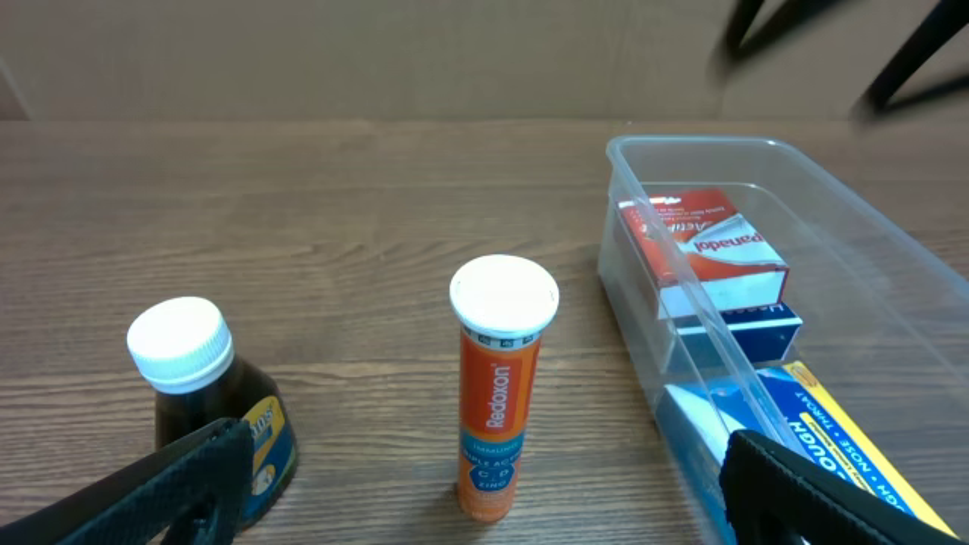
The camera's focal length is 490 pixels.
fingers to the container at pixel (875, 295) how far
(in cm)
28.4

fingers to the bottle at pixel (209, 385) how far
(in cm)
12.7

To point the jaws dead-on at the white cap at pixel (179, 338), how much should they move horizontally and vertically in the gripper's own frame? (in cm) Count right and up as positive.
[-10.3, -2.0]

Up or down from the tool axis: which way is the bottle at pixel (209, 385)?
down

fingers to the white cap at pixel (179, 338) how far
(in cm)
12.5

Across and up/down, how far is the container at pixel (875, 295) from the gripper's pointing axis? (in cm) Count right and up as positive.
[22.0, -6.0]

